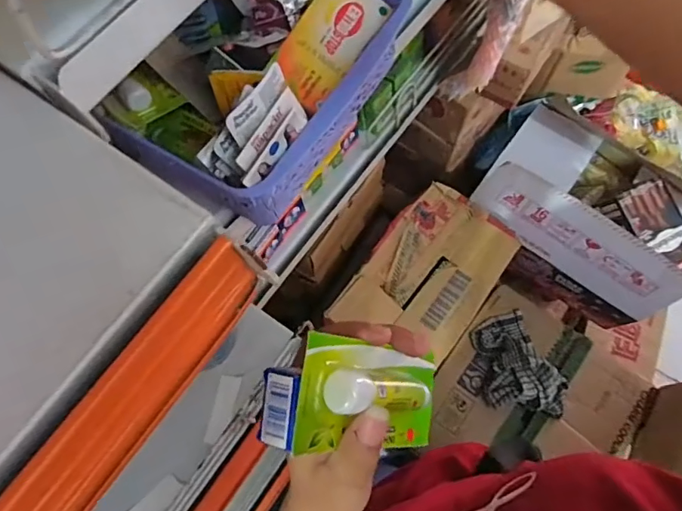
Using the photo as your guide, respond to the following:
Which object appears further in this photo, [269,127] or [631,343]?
[631,343]

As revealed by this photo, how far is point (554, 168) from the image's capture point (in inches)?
40.07

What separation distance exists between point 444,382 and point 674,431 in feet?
1.754

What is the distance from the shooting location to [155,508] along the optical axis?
1.374ft

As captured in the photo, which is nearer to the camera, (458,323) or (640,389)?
(458,323)

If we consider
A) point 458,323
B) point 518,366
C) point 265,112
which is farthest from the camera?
point 518,366

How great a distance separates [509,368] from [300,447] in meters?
0.853

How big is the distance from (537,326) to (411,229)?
1.414 feet

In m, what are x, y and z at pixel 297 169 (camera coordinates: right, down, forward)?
(-0.032, -0.064, 0.361)

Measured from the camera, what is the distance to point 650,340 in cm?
121.0

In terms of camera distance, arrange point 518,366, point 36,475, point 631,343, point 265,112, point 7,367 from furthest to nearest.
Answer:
point 631,343 > point 518,366 > point 265,112 > point 7,367 > point 36,475

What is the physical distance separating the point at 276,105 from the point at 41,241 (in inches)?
6.18

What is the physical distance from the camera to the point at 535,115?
1030 mm

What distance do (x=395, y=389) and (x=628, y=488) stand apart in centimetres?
13.3

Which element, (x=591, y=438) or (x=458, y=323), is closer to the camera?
(x=458, y=323)

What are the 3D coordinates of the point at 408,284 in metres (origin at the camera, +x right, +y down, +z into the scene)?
(0.123, 0.053, 0.875)

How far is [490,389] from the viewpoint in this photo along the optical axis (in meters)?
1.003

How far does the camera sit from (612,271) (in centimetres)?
88.0

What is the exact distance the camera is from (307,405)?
0.669 ft

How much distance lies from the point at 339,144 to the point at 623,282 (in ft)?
2.023

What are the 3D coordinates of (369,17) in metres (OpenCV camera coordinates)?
(0.023, -0.187, 0.381)

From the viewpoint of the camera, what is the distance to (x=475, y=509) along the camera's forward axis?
0.278 metres

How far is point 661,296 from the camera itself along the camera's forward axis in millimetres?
867
